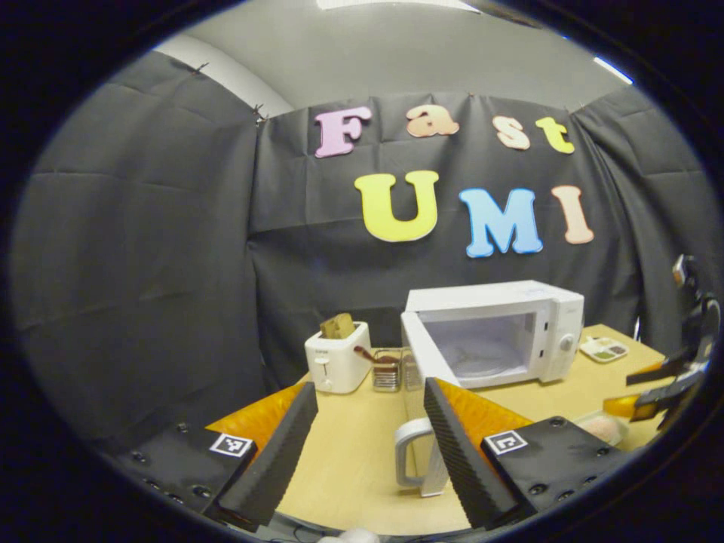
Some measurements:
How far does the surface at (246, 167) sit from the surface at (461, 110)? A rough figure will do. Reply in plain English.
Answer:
Around 113cm, point to point.
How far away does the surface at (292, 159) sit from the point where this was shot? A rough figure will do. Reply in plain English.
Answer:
Roughly 101cm from the viewpoint.
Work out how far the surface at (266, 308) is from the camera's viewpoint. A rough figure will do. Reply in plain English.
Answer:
Maybe 96cm.
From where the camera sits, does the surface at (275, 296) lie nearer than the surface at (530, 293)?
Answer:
Nope
